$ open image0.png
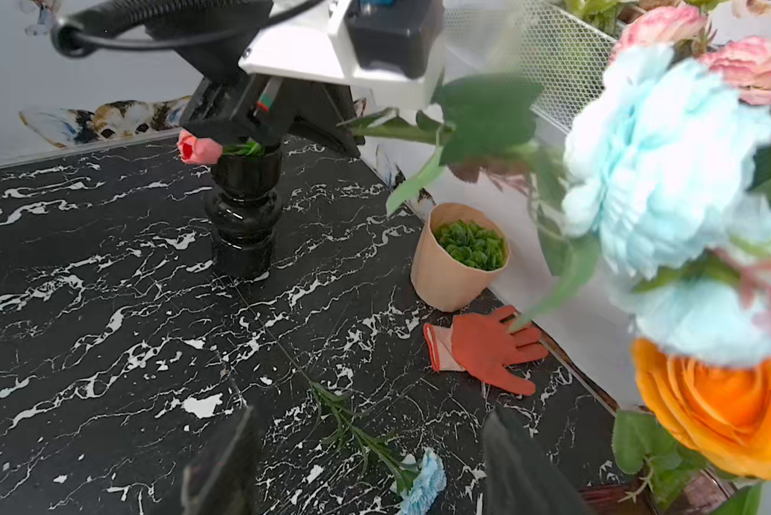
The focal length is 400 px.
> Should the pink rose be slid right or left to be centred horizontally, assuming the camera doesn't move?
left
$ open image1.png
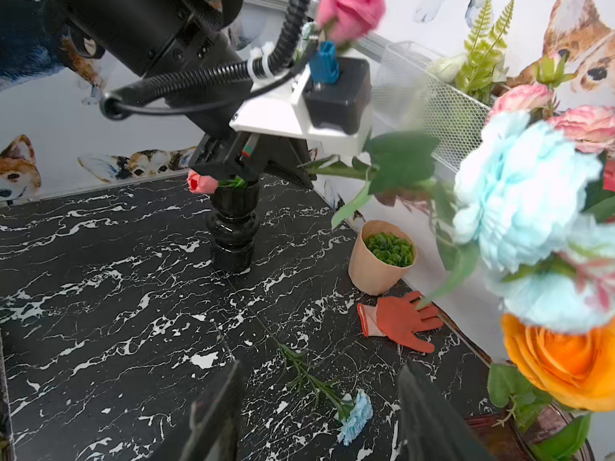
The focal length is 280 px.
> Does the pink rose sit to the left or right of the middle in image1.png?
right
